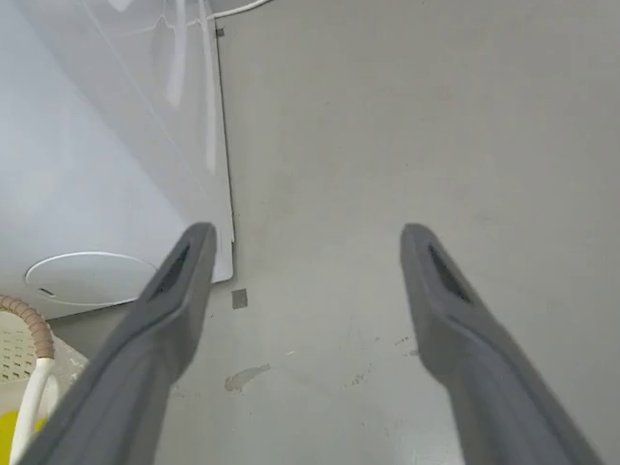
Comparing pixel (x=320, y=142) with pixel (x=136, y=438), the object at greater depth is pixel (x=320, y=142).
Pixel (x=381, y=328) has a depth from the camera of 44.9 cm.
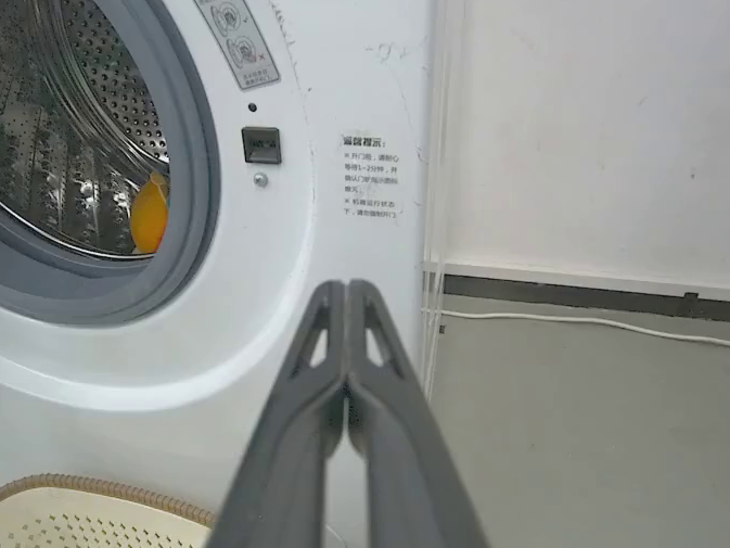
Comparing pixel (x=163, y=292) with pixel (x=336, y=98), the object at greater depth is pixel (x=163, y=292).
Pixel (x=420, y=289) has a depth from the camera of 32.1 cm.
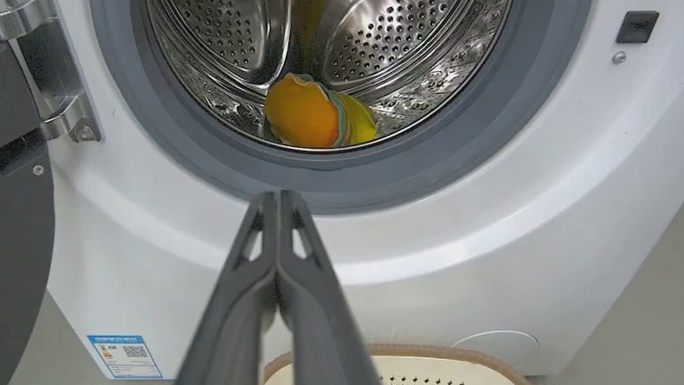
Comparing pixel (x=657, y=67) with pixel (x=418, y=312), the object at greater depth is pixel (x=418, y=312).
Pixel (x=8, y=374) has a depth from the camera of 29.3 cm.
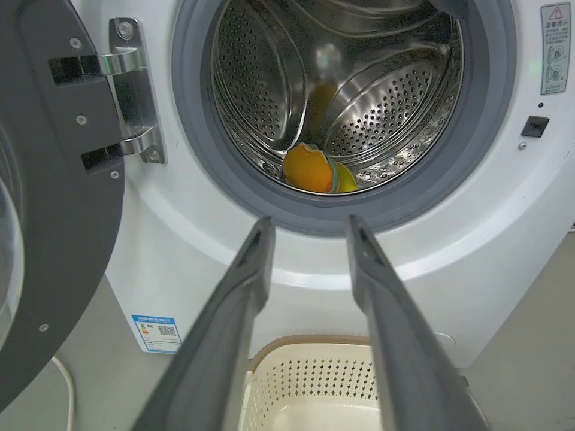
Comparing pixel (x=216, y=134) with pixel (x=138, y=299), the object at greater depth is pixel (x=138, y=299).
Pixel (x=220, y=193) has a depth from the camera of 36.5 cm.
